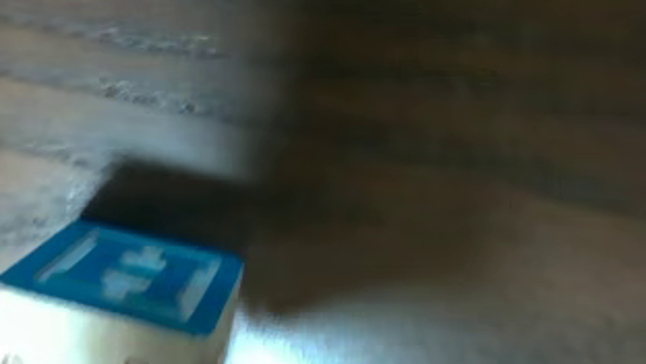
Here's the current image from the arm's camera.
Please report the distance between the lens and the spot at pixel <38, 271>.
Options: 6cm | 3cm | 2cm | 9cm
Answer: 9cm
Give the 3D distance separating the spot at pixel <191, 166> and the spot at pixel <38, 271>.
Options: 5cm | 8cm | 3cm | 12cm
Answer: 3cm
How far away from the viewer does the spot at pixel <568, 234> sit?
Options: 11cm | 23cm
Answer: 11cm
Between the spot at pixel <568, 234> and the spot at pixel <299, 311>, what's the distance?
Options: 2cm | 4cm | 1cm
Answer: 4cm
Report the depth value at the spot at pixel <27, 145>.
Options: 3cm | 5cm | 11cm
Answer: 11cm
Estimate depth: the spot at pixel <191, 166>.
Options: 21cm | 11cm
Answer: 11cm
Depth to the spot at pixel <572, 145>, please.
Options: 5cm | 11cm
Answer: 11cm
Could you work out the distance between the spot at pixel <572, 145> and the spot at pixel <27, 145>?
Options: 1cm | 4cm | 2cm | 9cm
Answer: 9cm
